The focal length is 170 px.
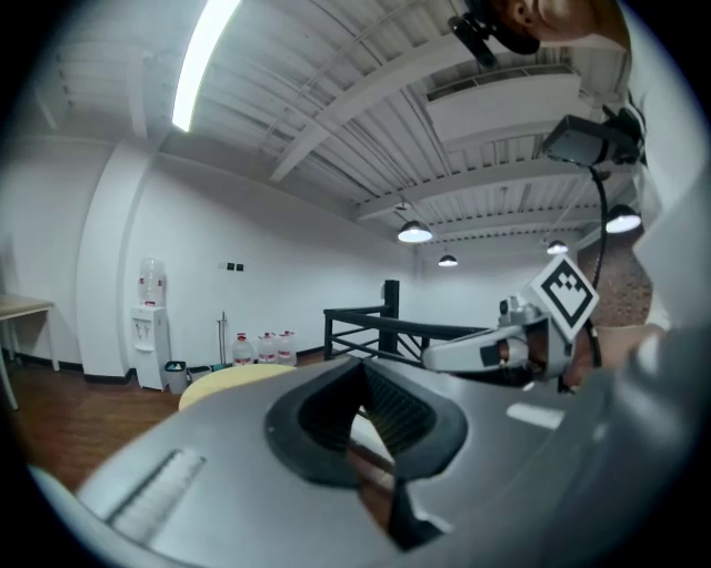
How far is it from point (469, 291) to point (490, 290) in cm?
74.0

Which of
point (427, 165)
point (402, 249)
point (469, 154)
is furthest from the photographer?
point (402, 249)

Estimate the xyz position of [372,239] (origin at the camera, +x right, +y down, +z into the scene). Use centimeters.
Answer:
(39.3, -116.5, 429.2)

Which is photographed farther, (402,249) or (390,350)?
(402,249)

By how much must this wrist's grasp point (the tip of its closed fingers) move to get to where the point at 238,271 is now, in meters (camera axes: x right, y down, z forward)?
(-1.528, -0.206, 1.750)

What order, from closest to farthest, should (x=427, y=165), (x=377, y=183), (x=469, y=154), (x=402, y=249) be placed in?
1. (x=469, y=154)
2. (x=427, y=165)
3. (x=377, y=183)
4. (x=402, y=249)

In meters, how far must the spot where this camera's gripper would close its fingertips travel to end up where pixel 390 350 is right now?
2.17

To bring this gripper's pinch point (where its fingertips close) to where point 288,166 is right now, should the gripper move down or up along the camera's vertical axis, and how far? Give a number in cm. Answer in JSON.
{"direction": "up", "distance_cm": 159.0}

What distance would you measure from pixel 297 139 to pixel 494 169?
2.81m

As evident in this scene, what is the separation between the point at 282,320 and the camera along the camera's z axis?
2.34 meters

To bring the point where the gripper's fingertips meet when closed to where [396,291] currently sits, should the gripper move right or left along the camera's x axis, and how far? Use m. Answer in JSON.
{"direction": "right", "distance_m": 0.504}

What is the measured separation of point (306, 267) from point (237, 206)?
1378 millimetres

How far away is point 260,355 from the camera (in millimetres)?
1915

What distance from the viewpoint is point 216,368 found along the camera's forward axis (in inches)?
58.63

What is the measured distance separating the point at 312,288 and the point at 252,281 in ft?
3.34

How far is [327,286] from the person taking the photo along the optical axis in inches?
120.64

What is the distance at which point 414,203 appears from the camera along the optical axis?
277.1 centimetres

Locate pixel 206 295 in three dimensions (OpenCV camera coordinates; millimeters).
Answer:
(-1762, 145, 1546)

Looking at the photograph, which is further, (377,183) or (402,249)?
(402,249)

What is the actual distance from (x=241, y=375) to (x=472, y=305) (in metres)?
6.47

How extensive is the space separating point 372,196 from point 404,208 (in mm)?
1106

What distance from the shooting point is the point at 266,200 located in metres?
2.11

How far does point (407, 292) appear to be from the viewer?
20.085 ft

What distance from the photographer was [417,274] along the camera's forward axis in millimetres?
6640

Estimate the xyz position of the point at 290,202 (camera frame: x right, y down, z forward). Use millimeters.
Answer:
(-1083, -1305, 2430)

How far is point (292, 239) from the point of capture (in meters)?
2.50

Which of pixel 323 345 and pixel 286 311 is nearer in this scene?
pixel 286 311
